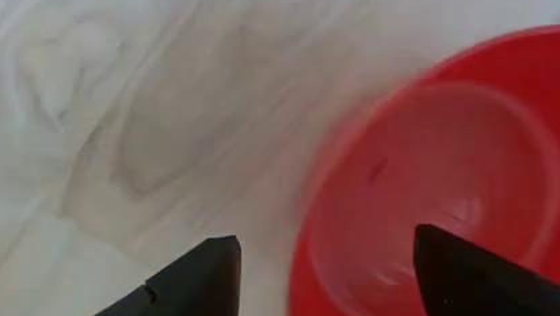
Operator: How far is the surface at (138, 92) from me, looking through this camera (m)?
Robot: Maybe 0.122 m.
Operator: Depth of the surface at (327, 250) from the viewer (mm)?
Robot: The surface at (327, 250) sits about 139 mm away.
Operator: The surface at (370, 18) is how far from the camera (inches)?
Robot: Close to 5.0 in.
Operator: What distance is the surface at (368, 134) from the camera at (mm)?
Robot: Looks like 132 mm.
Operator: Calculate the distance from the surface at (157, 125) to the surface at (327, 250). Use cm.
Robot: ~6.4 cm
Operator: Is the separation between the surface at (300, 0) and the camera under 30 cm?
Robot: Yes
